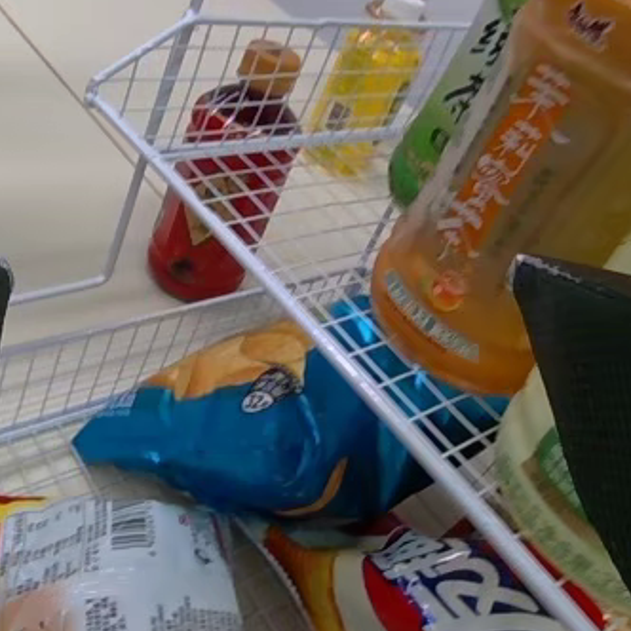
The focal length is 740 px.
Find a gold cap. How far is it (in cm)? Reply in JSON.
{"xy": [270, 65], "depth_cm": 38.0}
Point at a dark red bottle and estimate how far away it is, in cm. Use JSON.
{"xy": [191, 263], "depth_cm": 41.8}
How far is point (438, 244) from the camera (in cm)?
20.3
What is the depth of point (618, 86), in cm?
16.1
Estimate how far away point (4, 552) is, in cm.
26.0
